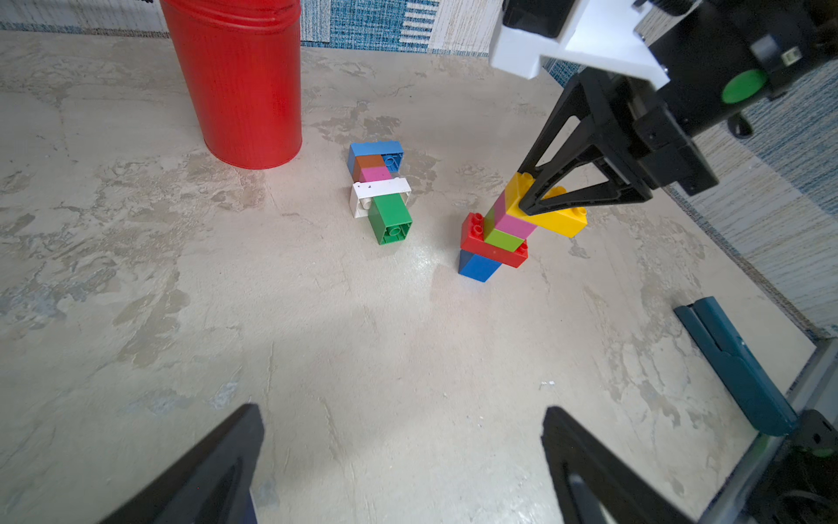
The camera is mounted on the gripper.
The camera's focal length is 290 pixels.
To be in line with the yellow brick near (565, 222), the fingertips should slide 135 mm right.
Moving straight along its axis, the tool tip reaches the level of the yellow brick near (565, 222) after 169 mm.
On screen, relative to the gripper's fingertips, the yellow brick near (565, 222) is higher.
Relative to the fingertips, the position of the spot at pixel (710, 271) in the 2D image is higher.
